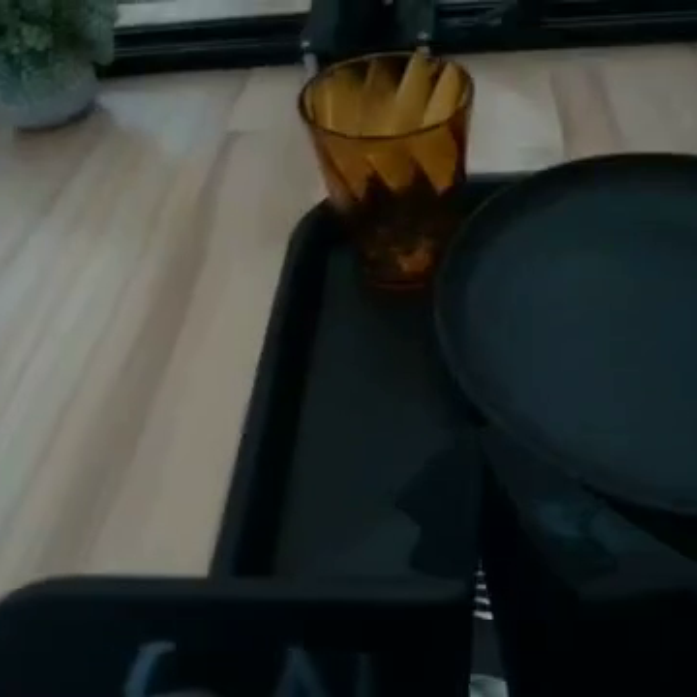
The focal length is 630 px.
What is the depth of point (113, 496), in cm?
30.7
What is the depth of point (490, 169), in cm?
46.6
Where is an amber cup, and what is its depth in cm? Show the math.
Pixel: (388, 99)
Edges: (386, 55), (386, 287)
Size in pixels = 287 - 55 = 232 px
Real size ~ 12.8 cm
Depth = focal length * real size / size in pixels = 630 * 12.8 / 232 = 34.8 cm
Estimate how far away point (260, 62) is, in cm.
60.5
